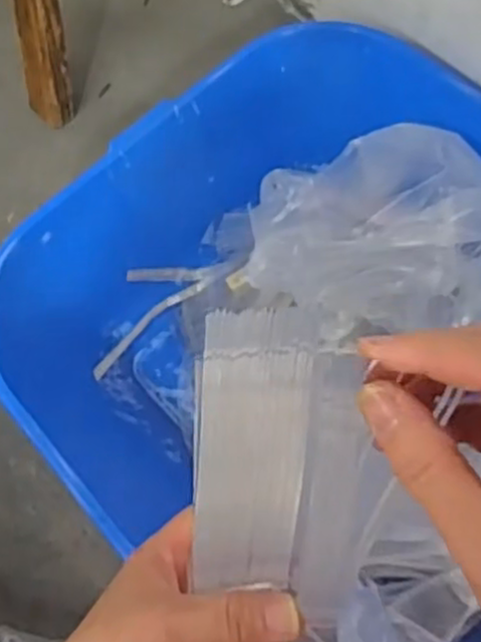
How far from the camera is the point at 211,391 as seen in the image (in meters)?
0.290

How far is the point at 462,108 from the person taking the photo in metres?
0.738

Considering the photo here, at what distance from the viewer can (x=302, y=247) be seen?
66.5cm

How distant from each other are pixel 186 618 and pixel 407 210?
1.369ft

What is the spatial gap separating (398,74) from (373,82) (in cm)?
3.0

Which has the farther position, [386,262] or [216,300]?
[216,300]

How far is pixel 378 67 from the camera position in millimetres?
766

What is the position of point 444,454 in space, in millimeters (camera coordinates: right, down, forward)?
(61, 38, 253)

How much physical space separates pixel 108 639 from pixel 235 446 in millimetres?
99

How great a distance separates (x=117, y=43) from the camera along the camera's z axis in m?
0.936

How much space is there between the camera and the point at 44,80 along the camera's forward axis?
0.828 m

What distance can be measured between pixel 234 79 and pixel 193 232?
0.171m

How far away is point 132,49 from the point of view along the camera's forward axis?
933 millimetres

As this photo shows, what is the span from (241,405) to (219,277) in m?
0.496

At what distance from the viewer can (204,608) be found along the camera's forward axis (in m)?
0.332

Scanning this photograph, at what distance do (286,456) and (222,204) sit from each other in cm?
54.4

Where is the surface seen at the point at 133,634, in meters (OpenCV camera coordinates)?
(-0.044, 0.119, 0.329)

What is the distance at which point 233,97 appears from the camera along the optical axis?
29.29 inches

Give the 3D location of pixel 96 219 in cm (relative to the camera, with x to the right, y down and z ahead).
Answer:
(-13.8, -9.7, 70.5)
